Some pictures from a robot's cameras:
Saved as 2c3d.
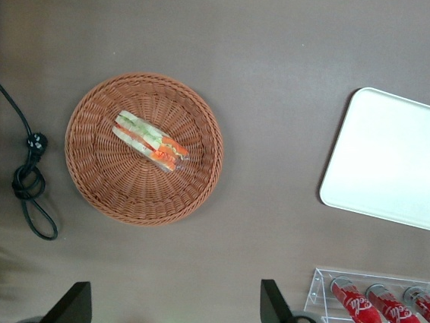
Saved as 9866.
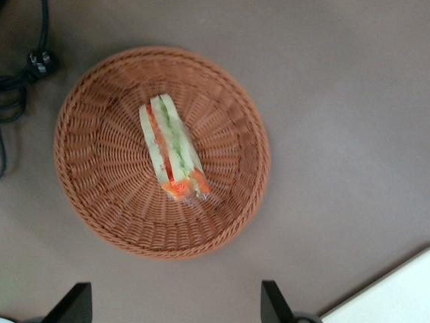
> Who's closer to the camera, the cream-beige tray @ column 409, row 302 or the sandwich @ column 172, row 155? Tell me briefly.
The sandwich is nearer.
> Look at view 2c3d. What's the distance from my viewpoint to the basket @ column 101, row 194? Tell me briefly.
Estimated at 58.3 cm.
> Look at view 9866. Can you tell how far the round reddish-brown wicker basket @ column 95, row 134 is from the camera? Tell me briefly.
Around 43.1 cm.
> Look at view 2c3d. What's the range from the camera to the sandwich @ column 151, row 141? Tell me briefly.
Its depth is about 49.0 cm.
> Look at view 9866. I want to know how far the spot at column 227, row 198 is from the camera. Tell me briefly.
Looks like 44.4 cm.
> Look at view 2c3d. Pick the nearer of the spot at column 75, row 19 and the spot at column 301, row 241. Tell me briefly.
The spot at column 75, row 19 is the nearer one.
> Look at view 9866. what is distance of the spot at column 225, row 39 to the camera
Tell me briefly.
40.7 cm, roughly.
